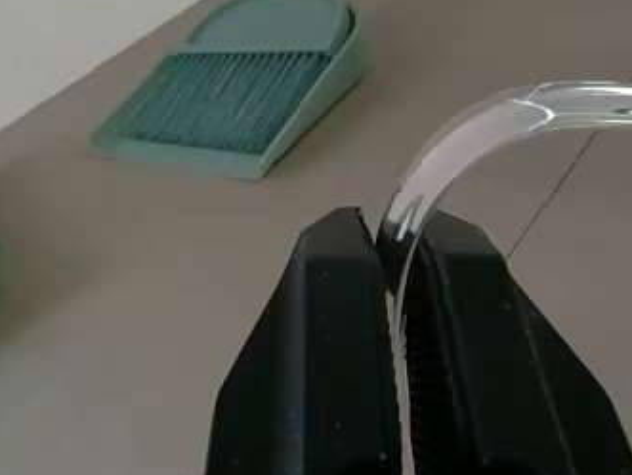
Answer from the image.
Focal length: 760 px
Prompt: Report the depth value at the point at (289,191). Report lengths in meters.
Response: about 0.314m

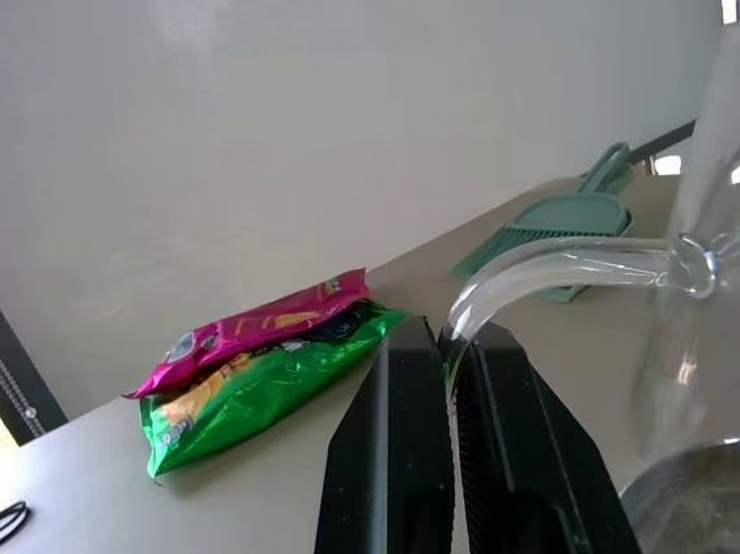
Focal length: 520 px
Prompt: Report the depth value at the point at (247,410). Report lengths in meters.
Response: about 0.323m

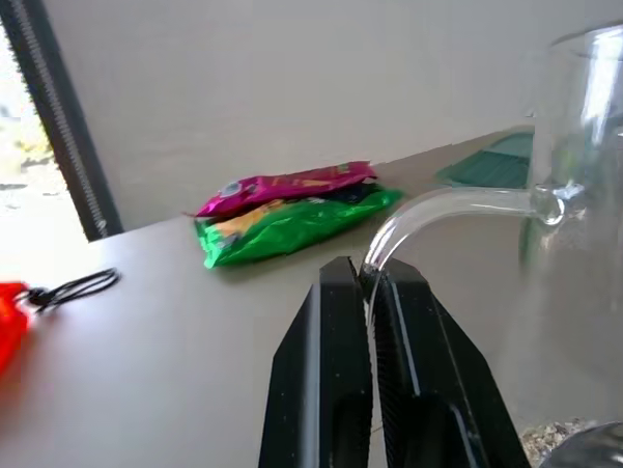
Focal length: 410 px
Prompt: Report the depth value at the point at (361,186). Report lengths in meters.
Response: about 0.416m

